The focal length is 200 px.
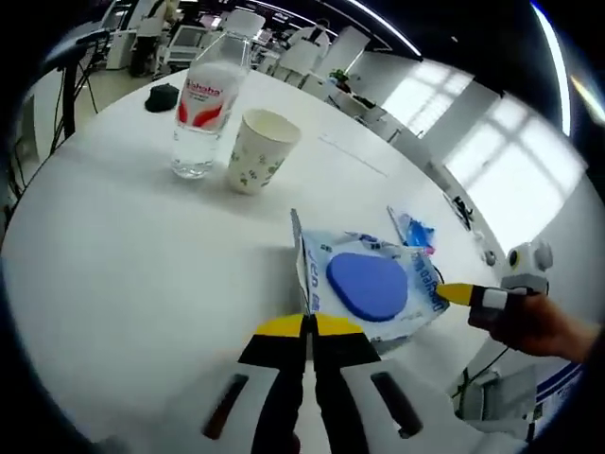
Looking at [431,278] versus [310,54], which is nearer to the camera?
[431,278]

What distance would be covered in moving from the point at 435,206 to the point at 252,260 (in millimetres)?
886

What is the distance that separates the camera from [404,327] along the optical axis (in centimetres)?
16.9

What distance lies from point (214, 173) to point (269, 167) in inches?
2.99

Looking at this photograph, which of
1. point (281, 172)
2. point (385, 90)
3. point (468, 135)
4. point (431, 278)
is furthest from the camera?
point (385, 90)

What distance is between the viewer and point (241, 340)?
0.129 m

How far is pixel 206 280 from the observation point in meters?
0.143

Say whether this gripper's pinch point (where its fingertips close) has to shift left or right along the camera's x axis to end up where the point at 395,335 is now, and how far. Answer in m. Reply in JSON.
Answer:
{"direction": "right", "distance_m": 0.087}

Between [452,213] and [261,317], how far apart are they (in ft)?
4.421

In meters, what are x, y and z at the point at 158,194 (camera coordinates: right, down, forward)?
(-0.152, -0.032, 0.158)

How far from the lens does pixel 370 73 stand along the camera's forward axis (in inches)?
172.43

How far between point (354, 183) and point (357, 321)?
0.979 ft

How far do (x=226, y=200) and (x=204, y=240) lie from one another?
0.057 m

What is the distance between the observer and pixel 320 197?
0.989 ft

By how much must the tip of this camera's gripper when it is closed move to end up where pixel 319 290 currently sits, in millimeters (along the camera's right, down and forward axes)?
(11, 5, 41)

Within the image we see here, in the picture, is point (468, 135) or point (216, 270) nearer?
point (216, 270)

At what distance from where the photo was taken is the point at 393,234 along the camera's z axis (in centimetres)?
36.2

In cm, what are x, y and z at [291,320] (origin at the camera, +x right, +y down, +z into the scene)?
(-1.0, 5.1, 9.9)

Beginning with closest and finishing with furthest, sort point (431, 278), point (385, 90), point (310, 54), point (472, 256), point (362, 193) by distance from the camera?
1. point (431, 278)
2. point (362, 193)
3. point (472, 256)
4. point (310, 54)
5. point (385, 90)

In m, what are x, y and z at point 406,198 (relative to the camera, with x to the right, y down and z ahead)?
(0.302, -0.086, 0.566)

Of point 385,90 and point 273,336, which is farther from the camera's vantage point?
point 385,90

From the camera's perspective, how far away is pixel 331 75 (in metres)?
2.891

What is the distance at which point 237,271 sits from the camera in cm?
16.3

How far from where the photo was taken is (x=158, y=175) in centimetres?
16.9

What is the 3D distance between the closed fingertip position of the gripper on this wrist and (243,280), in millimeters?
66

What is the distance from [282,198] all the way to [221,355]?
192mm

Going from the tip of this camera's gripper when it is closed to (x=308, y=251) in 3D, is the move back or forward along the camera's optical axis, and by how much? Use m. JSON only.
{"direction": "forward", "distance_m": 0.048}
